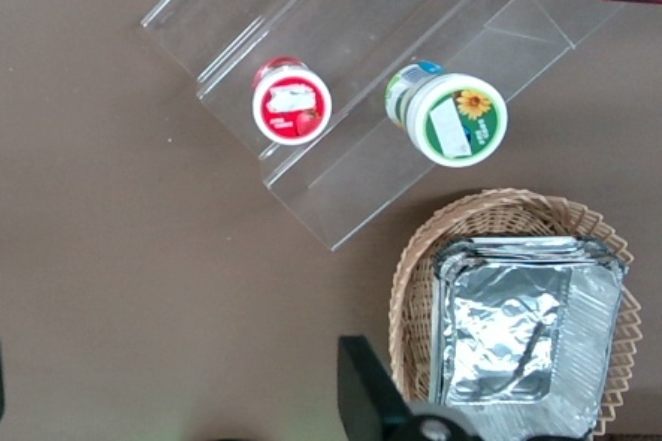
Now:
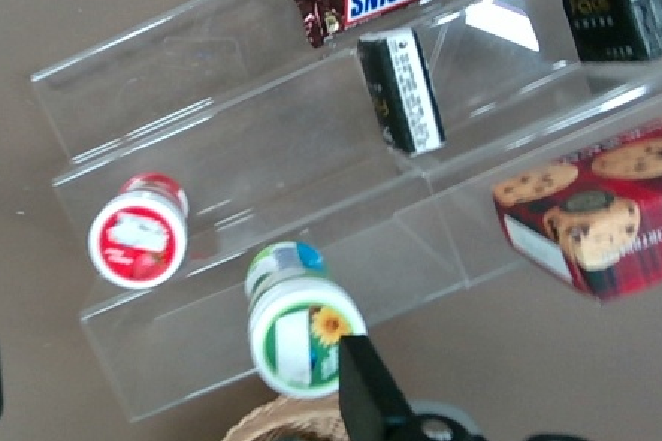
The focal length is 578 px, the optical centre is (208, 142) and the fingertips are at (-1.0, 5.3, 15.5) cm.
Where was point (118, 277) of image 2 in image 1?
[287, 139]
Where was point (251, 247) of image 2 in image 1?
[377, 85]
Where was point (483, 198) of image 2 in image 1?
out of view
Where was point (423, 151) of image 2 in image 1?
out of view
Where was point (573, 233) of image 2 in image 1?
out of view
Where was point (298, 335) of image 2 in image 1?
[450, 119]
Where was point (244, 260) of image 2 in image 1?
[377, 96]
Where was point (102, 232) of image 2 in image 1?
[262, 108]
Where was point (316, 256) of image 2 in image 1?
[435, 66]
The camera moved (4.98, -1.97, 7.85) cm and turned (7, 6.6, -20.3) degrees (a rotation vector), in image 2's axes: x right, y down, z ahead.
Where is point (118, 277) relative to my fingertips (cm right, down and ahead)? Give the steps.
Match in image 1: (287, 139)
Lens distortion: small
Without the rotation = (287, 139) rotated by (-7, -6.6, 20.3) degrees = (205, 224)
Parallax in x = 205 - 118 = 87 px
Pixels from centre = 205 - 208 = -3 px
Depth = (focal length * move right - pixels from centre * move ahead) / parallax = (578 * 4.98 - (-3) * 7.85) / 87 = (2878.44 - (-23.55)) / 87 = 2901.99 / 87 = 33.4 cm
Right of the camera = (x - centre x) * depth / focal length = (118 - 208) * 33.4 / 578 = -5.2 cm
Down from the camera = (y - centre y) * depth / focal length = (277 - 142) * 33.4 / 578 = 7.8 cm
From the fingertips = (right, down, depth) - fingertips = (-5.2, 7.8, 33.4) - (-1.0, 5.3, 15.5) = (-4.2, 2.5, 17.9) cm
Between the fingers? no
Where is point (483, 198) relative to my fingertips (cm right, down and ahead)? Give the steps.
Match in image 1: out of view, so can't triangulate
Depth ≈ 34.6 cm
Right of the camera = (x - centre x) * depth / focal length = (483 - 208) * 34.6 / 578 = 16.5 cm
Down from the camera = (y - centre y) * depth / focal length = (198 - 142) * 34.6 / 578 = 3.4 cm
From the fingertips = (right, down, depth) - fingertips = (16.5, 3.4, 34.6) - (-1.0, 5.3, 15.5) = (17.5, -1.9, 19.1) cm
Between the fingers? no
